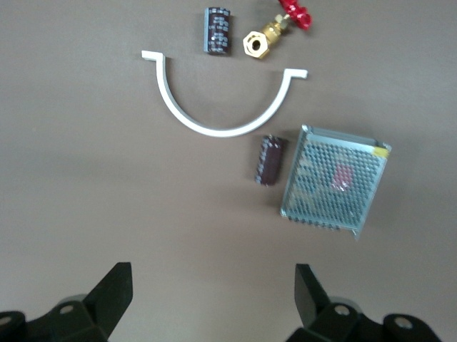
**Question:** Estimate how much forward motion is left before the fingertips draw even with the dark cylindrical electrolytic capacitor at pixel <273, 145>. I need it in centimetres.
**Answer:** 19.6 cm ahead.

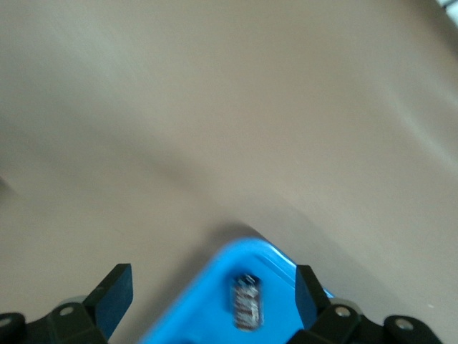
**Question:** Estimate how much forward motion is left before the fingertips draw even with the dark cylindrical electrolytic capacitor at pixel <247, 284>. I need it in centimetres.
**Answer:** 10.9 cm ahead.

